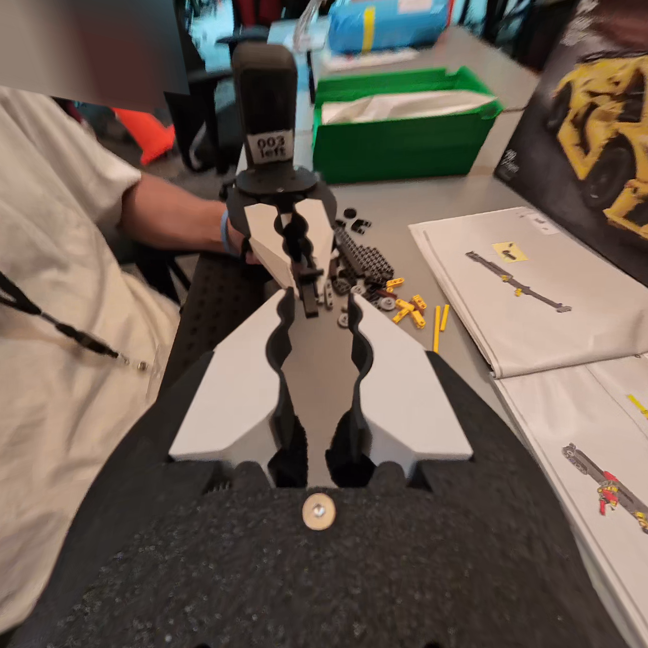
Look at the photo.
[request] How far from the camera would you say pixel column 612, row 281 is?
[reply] I'd estimate 31.2 centimeters.
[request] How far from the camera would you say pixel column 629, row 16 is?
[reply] I'd estimate 28.4 centimeters.
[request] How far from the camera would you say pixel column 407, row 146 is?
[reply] I'd estimate 44.5 centimeters.
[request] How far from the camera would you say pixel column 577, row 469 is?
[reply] I'd estimate 22.8 centimeters.
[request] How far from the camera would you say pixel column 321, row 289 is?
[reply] I'd estimate 18.2 centimeters.
